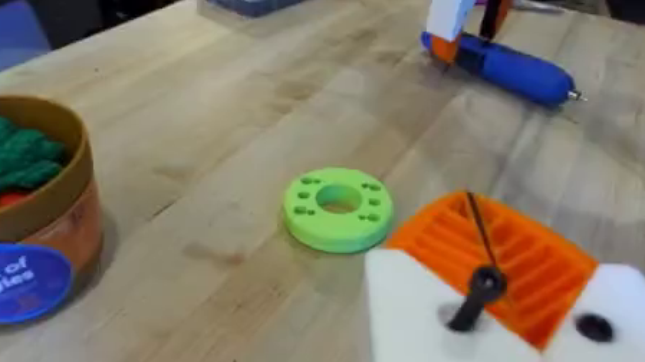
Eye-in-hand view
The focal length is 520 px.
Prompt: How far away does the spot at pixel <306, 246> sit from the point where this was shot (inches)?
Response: The camera is 15.9 in from the spot at pixel <306, 246>.

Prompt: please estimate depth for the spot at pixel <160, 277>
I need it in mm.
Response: About 374 mm.

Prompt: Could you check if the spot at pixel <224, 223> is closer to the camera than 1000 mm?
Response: Yes.

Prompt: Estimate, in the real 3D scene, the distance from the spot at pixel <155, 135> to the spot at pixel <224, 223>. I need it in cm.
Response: ~14.8 cm

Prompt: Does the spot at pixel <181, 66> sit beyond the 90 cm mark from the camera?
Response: No.

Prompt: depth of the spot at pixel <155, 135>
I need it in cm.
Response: Around 51.6 cm.

